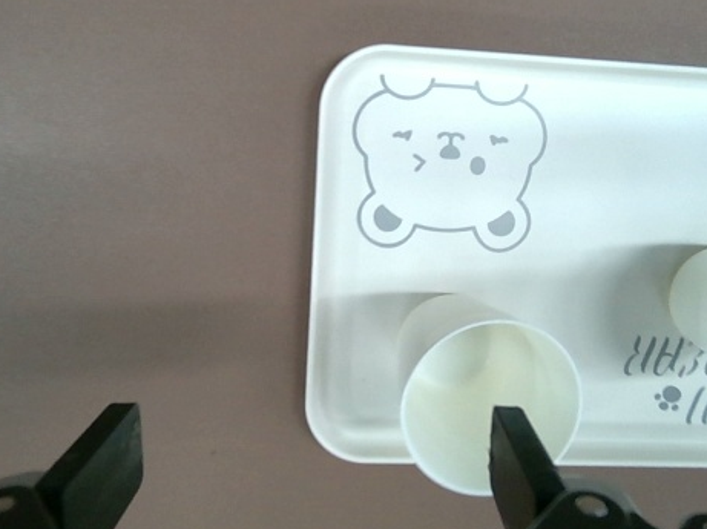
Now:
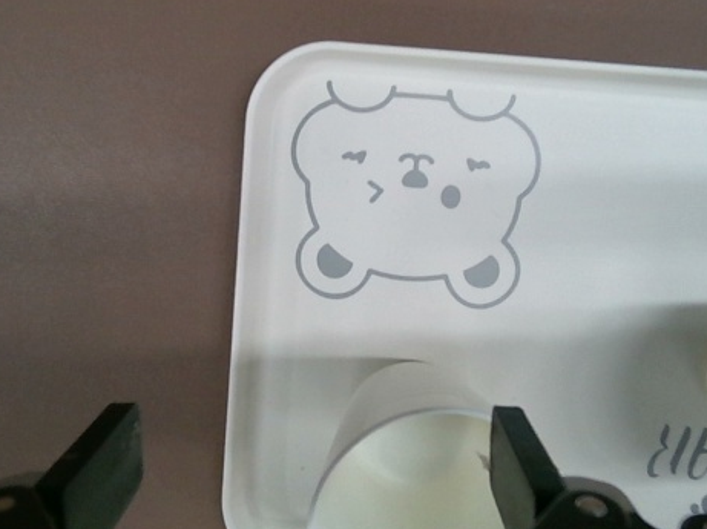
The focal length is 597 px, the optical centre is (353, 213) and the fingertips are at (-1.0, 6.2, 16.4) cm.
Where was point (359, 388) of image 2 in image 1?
[409, 316]
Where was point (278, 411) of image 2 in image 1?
[345, 336]
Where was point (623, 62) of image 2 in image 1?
[610, 58]
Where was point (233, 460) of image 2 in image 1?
[314, 376]
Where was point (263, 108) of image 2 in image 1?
[332, 98]
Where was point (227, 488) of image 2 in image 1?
[309, 397]
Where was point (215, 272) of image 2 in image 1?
[293, 229]
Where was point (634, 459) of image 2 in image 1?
[614, 362]
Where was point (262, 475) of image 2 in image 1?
[333, 386]
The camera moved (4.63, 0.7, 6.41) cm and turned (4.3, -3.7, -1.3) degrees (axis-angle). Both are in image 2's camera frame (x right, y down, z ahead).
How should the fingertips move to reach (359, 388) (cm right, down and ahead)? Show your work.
Same point in image 1: (409, 316)
Lens distortion: small
Corrected for the turn = (409, 316) rotated by (-4.3, 3.7, 1.3) degrees = (446, 366)
Disparity in x = 446 - 359 = 87 px
Pixels from centre = 446 - 353 = 93 px
Depth = (focal length * move right - pixels from centre * move ahead) / disparity = (597 * 4.63 - 93 * 6.41) / 87 = (2764.11 - 596.13) / 87 = 2167.98 / 87 = 24.9 cm
Right of the camera = (x - centre x) * depth / focal length = (359 - 353) * 24.9 / 597 = 0.3 cm
Down from the camera = (y - centre y) * depth / focal length = (388 - 213) * 24.9 / 597 = 7.3 cm
From the fingertips = (right, down, depth) - fingertips = (0.3, 7.3, 24.9) - (-1.0, 6.2, 16.4) = (1.3, 1.1, 8.5) cm
Would the fingertips close on that exact spot? no
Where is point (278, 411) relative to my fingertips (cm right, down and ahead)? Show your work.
Same point in image 1: (345, 336)
Lens distortion: small
Corrected for the turn = (345, 336) rotated by (-4.3, 3.7, 1.3) degrees = (380, 384)
Disparity in x = 380 - 278 = 102 px
Pixels from centre = 380 - 353 = 27 px
Depth = (focal length * move right - pixels from centre * move ahead) / disparity = (597 * 4.63 - 27 * 6.41) / 102 = (2764.11 - 173.07) / 102 = 2591.04 / 102 = 25.4 cm
Right of the camera = (x - centre x) * depth / focal length = (278 - 353) * 25.4 / 597 = -3.2 cm
Down from the camera = (y - centre y) * depth / focal length = (411 - 213) * 25.4 / 597 = 8.4 cm
From the fingertips = (right, down, depth) - fingertips = (-3.2, 8.4, 25.4) - (-1.0, 6.2, 16.4) = (-2.2, 2.2, 9.0) cm
Would the fingertips close on that exact spot? no
